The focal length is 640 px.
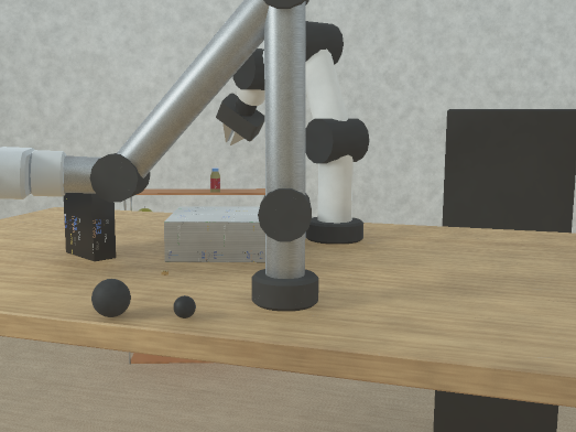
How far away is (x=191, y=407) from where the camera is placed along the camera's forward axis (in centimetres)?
253.2

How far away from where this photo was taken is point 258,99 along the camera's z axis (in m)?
1.28

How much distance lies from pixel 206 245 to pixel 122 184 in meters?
0.22

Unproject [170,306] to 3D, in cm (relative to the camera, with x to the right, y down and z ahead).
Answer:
(-13.9, 10.7, 75.1)

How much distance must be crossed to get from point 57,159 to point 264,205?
0.27m

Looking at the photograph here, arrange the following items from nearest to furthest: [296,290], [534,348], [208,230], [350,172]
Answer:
[534,348] < [296,290] < [208,230] < [350,172]

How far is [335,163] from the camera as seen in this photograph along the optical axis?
1.12m

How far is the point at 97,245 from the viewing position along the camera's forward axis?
977mm

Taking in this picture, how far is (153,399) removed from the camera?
259.4 centimetres

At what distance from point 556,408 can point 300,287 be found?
4.313 ft

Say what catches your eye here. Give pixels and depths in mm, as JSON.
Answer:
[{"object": "ball", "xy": [110, 298], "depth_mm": 688}, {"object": "box", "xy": [214, 235], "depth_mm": 973}]

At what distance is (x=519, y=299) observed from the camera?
801 millimetres

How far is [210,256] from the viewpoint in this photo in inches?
38.51

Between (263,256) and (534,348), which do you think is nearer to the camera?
(534,348)

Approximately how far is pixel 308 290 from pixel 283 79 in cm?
24.0

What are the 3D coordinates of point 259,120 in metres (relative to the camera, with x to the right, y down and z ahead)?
(-0.060, -0.199, 1.338)

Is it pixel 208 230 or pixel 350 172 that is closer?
pixel 208 230

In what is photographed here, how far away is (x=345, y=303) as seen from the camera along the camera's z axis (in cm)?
77.3
